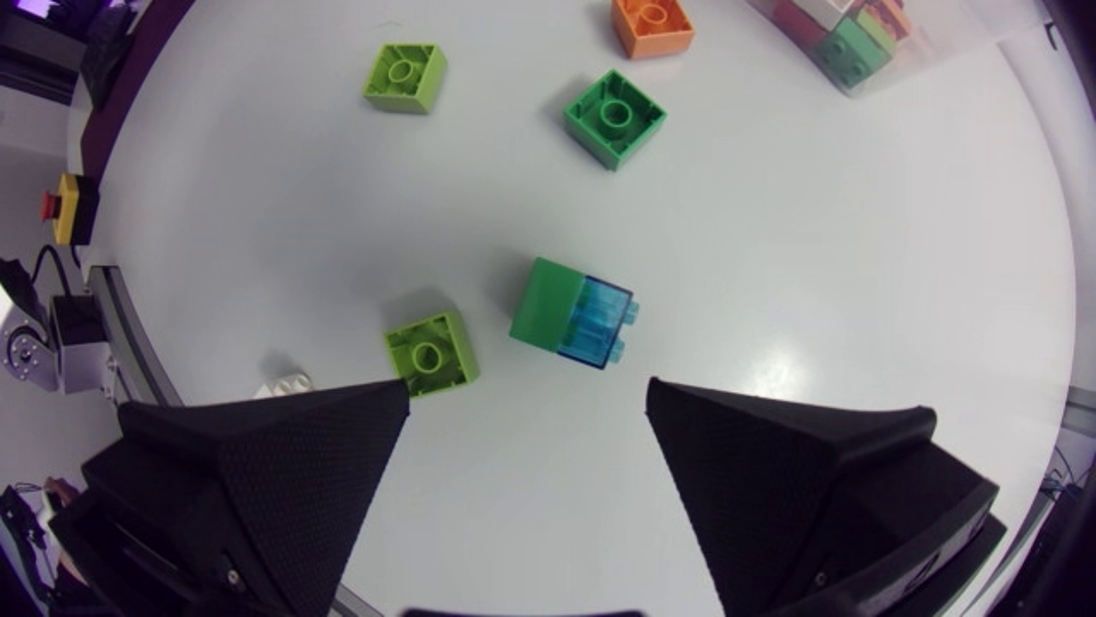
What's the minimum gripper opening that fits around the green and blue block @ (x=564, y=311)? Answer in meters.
0.038
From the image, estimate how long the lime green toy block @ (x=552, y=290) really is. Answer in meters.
0.030
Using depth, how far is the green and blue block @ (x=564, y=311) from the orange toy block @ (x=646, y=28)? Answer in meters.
0.143
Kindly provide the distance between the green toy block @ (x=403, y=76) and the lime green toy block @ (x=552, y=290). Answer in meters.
0.133
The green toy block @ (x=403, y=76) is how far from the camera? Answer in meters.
0.168
